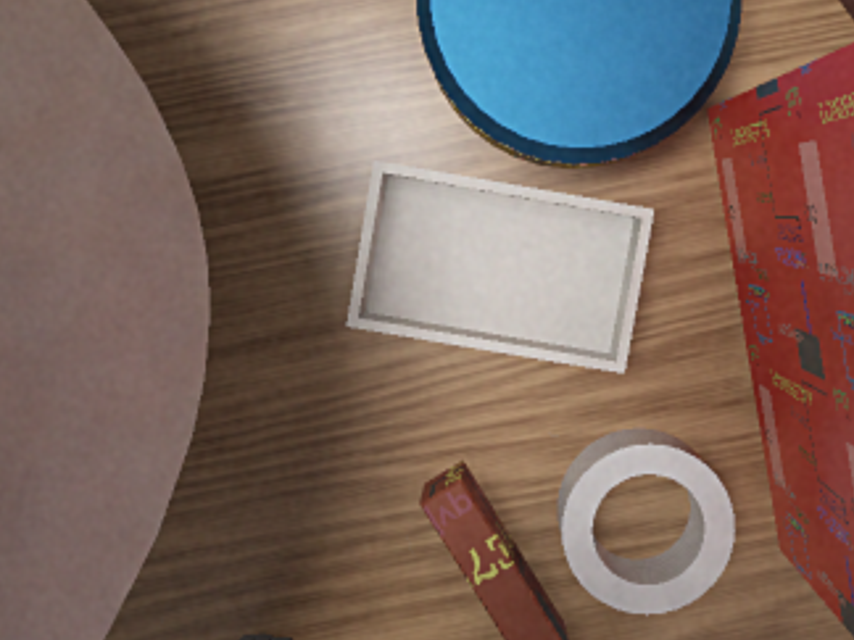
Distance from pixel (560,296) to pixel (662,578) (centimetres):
8.6
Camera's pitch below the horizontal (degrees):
82
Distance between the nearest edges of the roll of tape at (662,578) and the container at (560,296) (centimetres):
2.0
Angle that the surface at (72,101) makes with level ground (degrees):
87
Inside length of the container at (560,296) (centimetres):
7.3
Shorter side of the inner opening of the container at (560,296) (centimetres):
4.1
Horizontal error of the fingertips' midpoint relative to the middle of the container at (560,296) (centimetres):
3.4
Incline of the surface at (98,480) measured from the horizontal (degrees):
87
